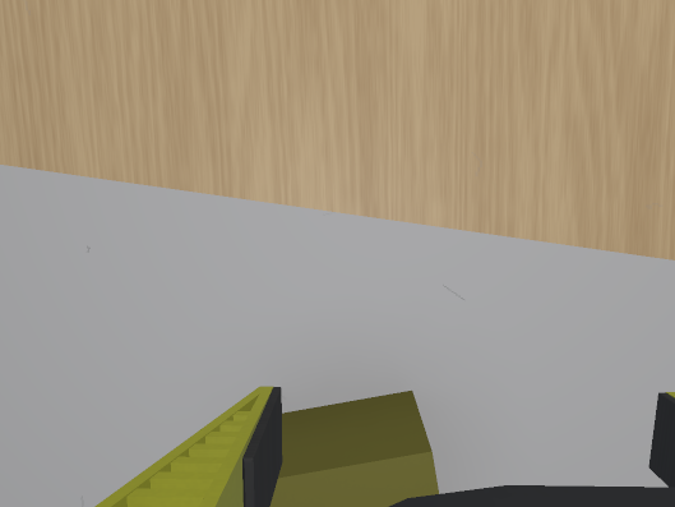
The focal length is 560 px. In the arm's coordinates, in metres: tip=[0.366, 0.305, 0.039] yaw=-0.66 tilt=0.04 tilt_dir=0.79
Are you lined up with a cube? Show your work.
Cube: at (343, 471)
Going straight down, the gripper lands at: (424, 344)
Offset right in the image ≈ -0.026 m
Offset up in the image ≈ -0.022 m
Image right, in the arm's axes = (cos(yaw), sin(yaw)) = (cos(-0.66), sin(-0.66)) = (0.790, -0.613)
Image up, in the arm's axes = (-sin(yaw), cos(yaw)) = (0.613, 0.790)
Move = offset right × image right + offset up × image up = -0.026 × (0.790, -0.613) + (-0.022) × (0.613, 0.790) = (-0.034, -0.001) m
Target = tip + move = (0.366, 0.305) + (-0.034, -0.001) = (0.332, 0.304) m
Length of the move = √((-0.034)² + (-0.001)²) = 0.034 m
Lined up (within 0.02 m)? 0.034 ≥ 0.02, so no
